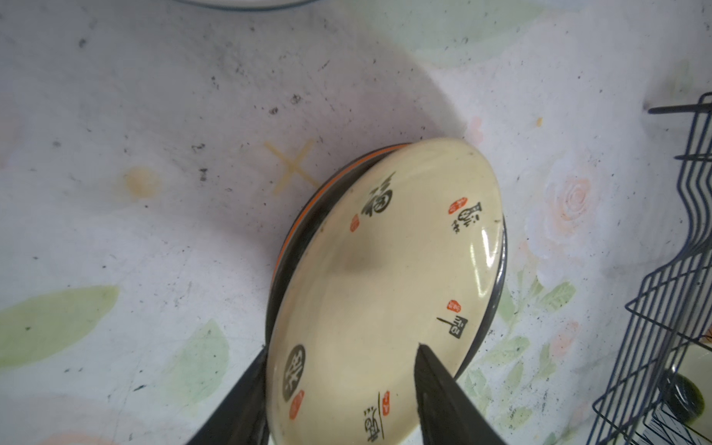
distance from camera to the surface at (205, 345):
133 mm
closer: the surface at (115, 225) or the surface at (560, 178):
The surface at (115, 225)
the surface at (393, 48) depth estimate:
132 mm
